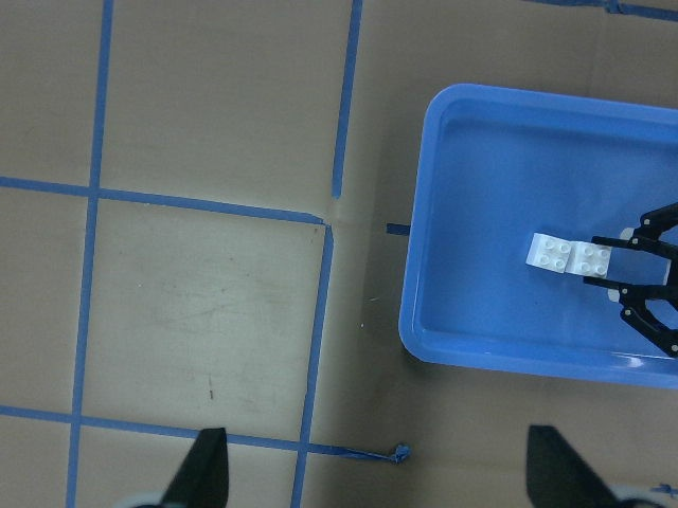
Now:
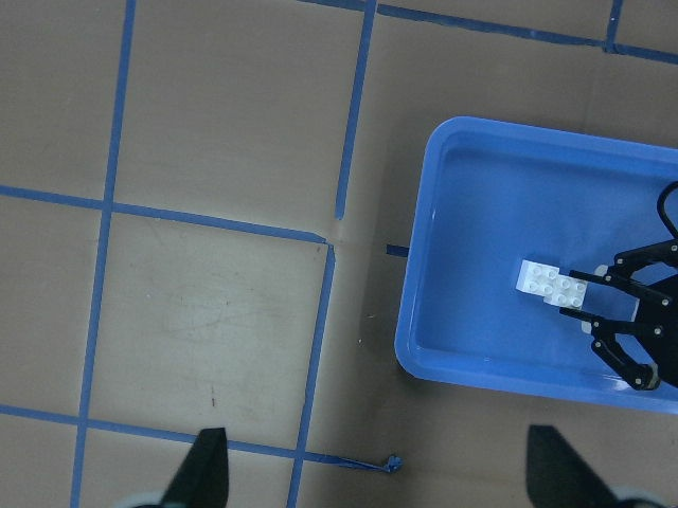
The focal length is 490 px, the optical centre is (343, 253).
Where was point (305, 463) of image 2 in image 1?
[309, 455]
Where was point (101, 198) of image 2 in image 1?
[86, 184]
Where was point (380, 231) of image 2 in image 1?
[380, 209]
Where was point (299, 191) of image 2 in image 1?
[293, 169]
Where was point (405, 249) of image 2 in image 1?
[406, 227]
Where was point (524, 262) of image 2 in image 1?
[536, 236]
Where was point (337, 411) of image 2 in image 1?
[341, 399]
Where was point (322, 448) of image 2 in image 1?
[326, 439]
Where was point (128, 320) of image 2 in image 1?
[119, 311]
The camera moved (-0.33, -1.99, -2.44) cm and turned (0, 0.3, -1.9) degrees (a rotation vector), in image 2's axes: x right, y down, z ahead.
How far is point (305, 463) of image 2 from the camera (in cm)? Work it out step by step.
Same point in image 1: (309, 455)
Lens distortion: small
Corrected for the turn = (309, 455) rotated by (0, -0.3, 1.9) degrees = (300, 454)
Disparity in y = 454 - 463 = -9 px, too small to triangulate
Estimated depth ≈ 53.9 cm
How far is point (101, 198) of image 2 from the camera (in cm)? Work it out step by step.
Same point in image 1: (86, 184)
Lens distortion: small
Corrected for the turn = (86, 184) rotated by (0, -0.3, 1.9) degrees = (85, 175)
Disparity in y = 175 - 198 = -23 px
Pixels from centre = 175 - 253 = -78 px
Depth = (focal length · move down - pixels from centre · move ahead) / disparity = (490 · (-1.99) - (-78) · (-2.44)) / (-23) = (-975.1 - 190.32) / (-23) = -1165.42 / (-23) = 50.7 cm
